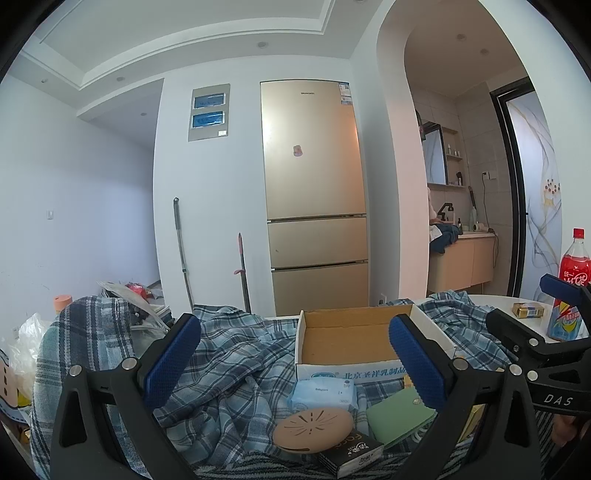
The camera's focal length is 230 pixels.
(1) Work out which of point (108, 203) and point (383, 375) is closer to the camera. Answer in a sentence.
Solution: The nearer one is point (383, 375).
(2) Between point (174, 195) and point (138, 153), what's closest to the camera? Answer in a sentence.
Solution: Point (174, 195) is nearer the lens.
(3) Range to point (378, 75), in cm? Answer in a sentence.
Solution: Point (378, 75) sits about 116 cm away.
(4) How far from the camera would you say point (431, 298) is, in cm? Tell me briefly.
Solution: Maybe 55 cm.
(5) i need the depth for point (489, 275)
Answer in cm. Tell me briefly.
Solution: Estimated at 139 cm.
